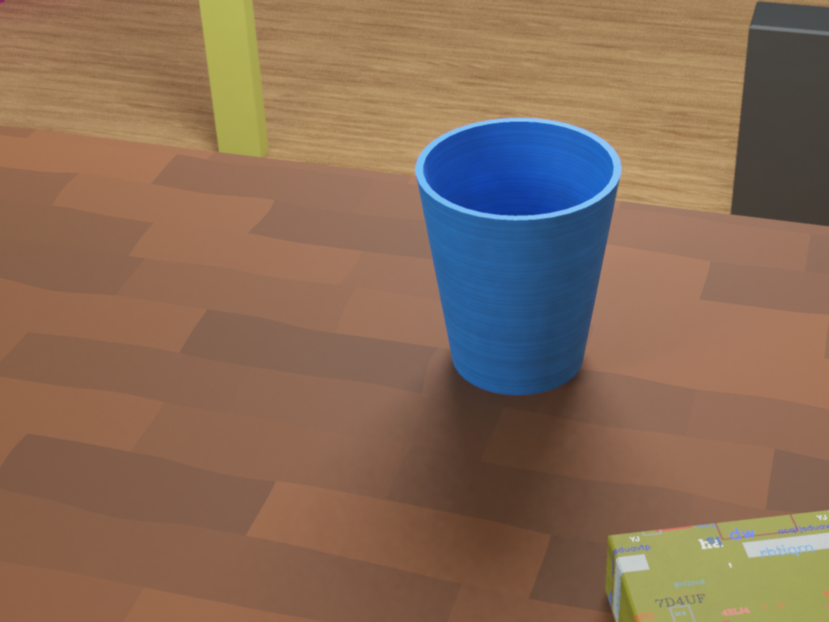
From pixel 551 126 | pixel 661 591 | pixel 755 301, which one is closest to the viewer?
pixel 661 591

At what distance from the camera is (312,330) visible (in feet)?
2.22

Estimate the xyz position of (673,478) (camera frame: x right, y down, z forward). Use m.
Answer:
(0.103, 0.067, 0.583)

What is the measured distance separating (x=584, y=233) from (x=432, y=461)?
11.1cm

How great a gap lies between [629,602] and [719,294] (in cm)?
23.1

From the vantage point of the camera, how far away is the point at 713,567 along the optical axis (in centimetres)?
50.3

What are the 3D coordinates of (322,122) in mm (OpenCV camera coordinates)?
(-178, -365, 2836)

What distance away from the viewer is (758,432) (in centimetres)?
60.4

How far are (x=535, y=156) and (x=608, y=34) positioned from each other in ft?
8.39

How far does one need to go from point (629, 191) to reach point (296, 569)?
209.5 centimetres

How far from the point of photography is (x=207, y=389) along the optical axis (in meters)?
0.64

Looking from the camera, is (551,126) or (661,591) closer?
(661,591)

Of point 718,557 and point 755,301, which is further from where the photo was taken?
point 755,301

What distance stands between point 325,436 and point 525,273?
0.11 meters

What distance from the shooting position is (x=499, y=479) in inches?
23.11

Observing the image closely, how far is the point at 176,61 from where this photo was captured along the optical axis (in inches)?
121.62

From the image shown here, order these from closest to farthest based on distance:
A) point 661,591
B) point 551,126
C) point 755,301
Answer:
point 661,591 < point 551,126 < point 755,301

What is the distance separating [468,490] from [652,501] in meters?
0.07

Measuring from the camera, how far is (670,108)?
282.6cm

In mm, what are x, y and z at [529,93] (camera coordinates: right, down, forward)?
(228, -432, 2903)

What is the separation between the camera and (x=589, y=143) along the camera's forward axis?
61.8cm

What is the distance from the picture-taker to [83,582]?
54.9 centimetres

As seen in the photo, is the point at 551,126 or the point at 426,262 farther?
the point at 426,262
